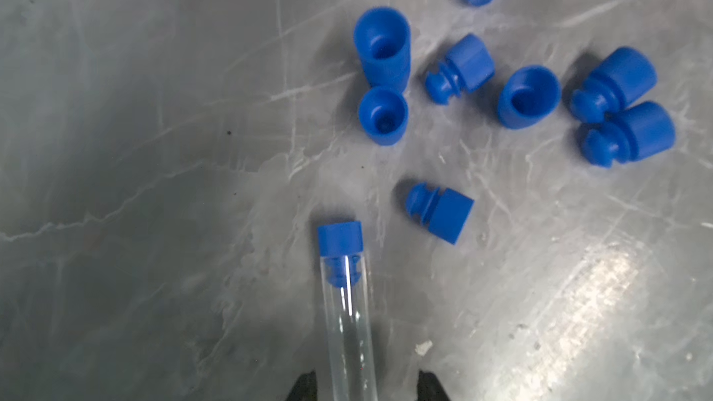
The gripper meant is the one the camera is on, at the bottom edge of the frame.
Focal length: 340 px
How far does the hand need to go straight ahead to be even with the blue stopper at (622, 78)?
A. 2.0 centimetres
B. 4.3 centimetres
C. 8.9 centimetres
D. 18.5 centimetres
B
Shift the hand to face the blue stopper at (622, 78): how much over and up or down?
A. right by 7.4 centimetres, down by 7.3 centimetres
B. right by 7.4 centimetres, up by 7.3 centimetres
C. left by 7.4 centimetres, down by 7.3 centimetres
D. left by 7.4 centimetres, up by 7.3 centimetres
B
